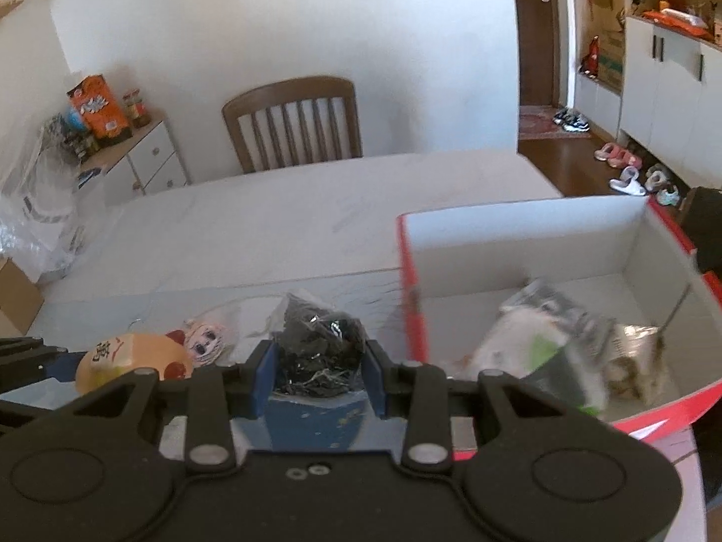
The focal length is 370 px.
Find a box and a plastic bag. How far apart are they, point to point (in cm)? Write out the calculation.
Box: pixel (617, 254), depth ≈ 31.5 cm
Plastic bag: pixel (321, 342), depth ≈ 14.1 cm
Gap across the image ≈ 33.1 cm
Depth gap = 31.5 − 14.1 = 17.4 cm
Distance = √(gap across the image² + depth gap²) = √(33.1² + 17.4²) = 37.4 cm
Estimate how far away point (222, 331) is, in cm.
37.6
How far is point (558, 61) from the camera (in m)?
2.205
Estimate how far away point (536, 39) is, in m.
2.157
